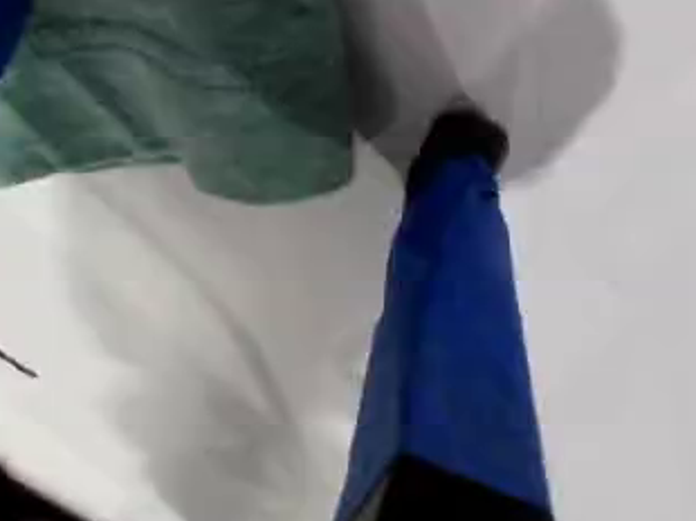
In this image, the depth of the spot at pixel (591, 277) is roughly 158 mm.
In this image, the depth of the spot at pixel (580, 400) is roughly 178 mm.
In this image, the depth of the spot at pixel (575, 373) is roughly 174 mm.
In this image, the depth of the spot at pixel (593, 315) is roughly 163 mm.
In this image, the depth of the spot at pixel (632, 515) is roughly 194 mm.
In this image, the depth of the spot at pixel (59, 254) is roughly 234 mm.
